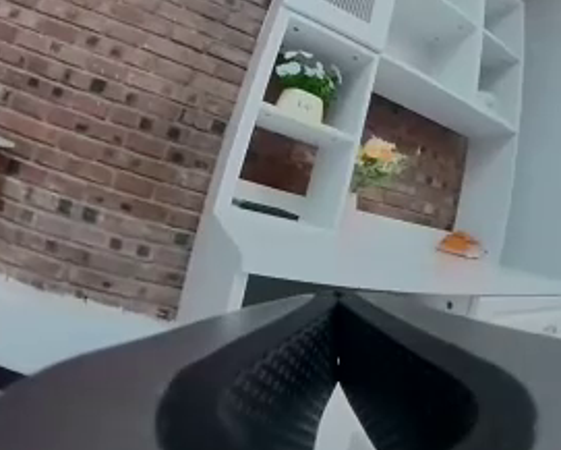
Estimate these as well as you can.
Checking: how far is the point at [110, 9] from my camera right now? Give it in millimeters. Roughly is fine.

764 mm

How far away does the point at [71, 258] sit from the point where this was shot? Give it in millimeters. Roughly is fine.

882 mm

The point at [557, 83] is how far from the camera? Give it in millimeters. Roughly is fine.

1040 mm

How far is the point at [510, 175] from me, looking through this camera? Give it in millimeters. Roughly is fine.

975 mm

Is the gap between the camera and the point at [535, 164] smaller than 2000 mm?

Yes

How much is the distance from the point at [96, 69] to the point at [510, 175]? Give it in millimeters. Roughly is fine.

1455 mm

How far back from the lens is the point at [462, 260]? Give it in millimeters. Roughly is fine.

949 mm

